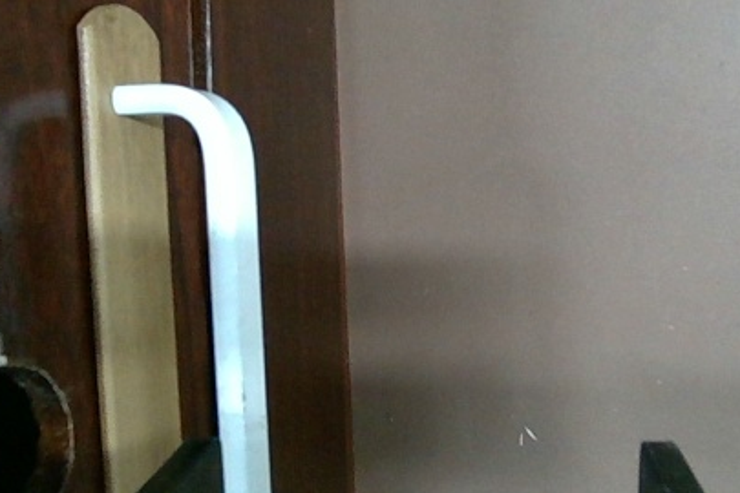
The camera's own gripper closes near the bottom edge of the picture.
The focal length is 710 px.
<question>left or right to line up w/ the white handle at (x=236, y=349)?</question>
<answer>I'm going with left.</answer>
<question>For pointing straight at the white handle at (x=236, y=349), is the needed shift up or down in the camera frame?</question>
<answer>It has to go up to point at the white handle at (x=236, y=349).</answer>
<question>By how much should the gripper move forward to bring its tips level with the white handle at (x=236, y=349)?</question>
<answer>Something like 1.5 centimeters.</answer>
